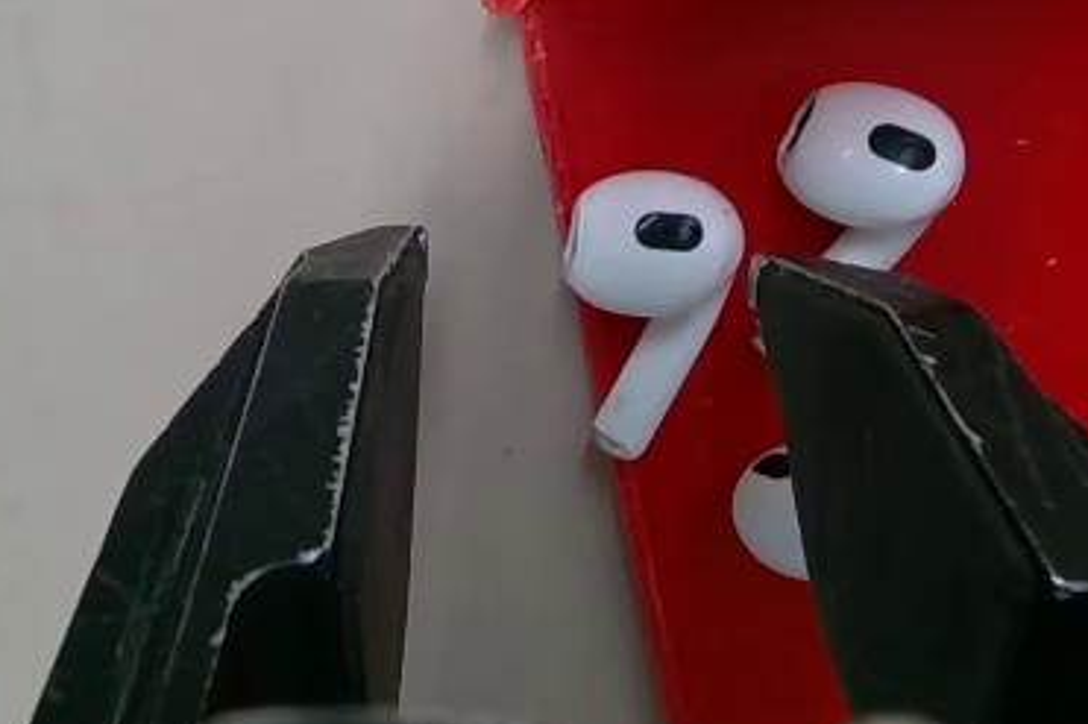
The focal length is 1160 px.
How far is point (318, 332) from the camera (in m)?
0.079
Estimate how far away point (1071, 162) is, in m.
0.118
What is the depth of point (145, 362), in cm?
11.9
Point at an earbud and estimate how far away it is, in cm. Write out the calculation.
Pixel: (658, 241)
Opposite edges: (566, 281), (705, 337)
Size in the image = √((705 − 566)² + (337 − 281)²) = 150 px
Physical size ≈ 1.5 cm
Distance from the camera = focal length × physical size ÷ size in the image = 1160 × 1.5 ÷ 150 = 11.6 cm
